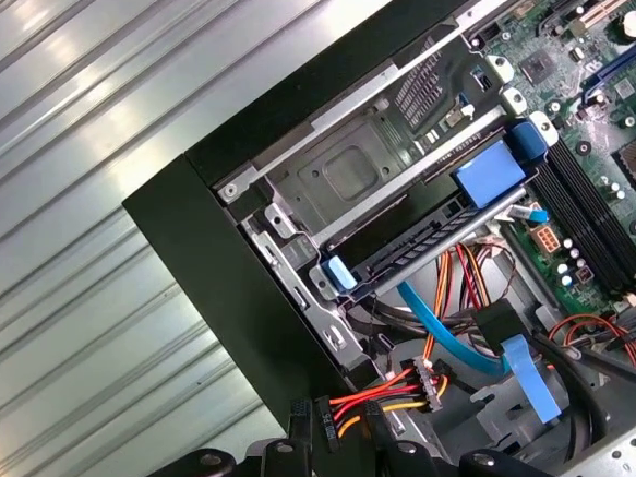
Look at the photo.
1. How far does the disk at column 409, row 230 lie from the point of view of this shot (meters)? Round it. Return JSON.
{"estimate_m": 0.21}
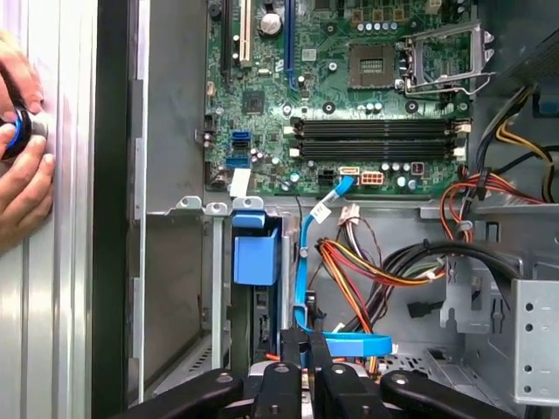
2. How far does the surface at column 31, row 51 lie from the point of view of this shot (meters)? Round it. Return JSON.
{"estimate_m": 0.39}
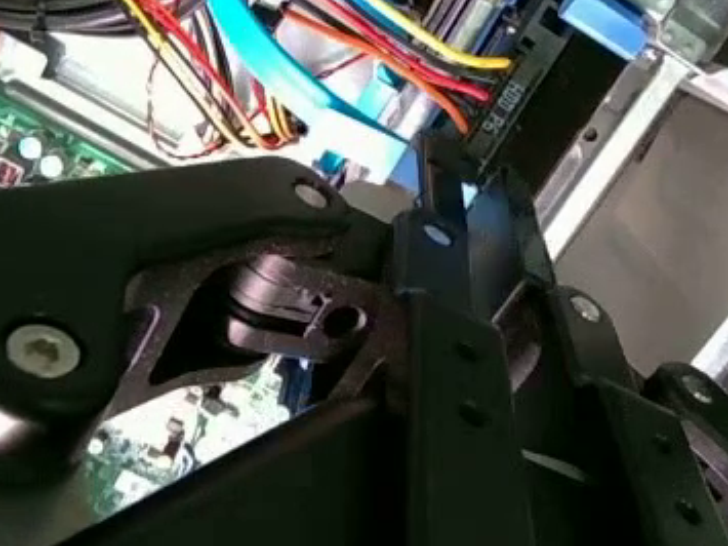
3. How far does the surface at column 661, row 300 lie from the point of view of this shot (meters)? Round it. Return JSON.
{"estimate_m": 0.24}
